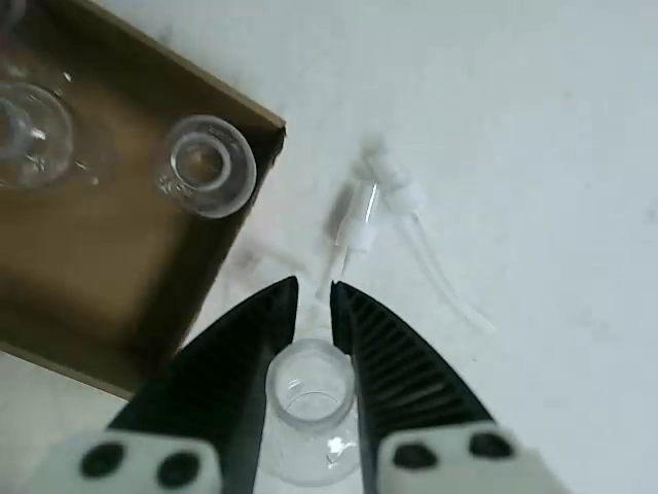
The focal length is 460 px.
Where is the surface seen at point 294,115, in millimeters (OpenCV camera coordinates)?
(-26, -78, 275)

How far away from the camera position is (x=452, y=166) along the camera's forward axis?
303 millimetres

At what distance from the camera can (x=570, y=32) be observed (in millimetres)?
318

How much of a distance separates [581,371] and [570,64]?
0.216 meters

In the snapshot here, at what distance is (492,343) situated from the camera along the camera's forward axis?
315 millimetres

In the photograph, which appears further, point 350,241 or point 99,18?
point 350,241

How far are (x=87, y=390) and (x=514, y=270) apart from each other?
27.2cm

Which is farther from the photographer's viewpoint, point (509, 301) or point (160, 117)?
point (509, 301)

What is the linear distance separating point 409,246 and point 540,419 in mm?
159

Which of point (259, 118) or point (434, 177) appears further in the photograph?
point (434, 177)

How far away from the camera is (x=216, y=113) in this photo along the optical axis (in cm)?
23.9

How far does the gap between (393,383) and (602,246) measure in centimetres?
29.9

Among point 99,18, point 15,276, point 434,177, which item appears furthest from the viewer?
point 434,177

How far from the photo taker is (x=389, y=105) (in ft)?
0.950

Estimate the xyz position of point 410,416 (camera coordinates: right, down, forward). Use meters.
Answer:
(0.014, 0.032, 0.088)

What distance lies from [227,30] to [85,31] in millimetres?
76

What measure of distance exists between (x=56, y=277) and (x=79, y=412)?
74 millimetres

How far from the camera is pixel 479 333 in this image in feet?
1.025

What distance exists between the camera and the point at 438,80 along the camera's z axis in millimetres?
297

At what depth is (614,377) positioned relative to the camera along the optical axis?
342mm

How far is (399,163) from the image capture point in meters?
0.293

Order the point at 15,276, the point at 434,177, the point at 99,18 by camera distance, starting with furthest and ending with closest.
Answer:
the point at 434,177, the point at 15,276, the point at 99,18

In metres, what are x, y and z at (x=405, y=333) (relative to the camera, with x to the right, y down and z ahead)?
(0.017, 0.022, 0.116)
